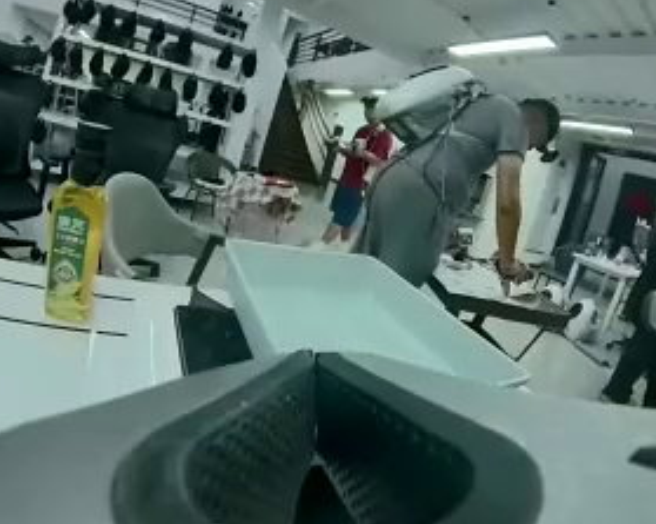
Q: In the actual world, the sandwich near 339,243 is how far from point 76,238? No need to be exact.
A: No sandwich in this image.
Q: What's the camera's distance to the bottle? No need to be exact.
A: 292 mm.
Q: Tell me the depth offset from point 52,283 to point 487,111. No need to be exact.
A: 845 mm.
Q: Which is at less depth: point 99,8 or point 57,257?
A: Point 57,257.
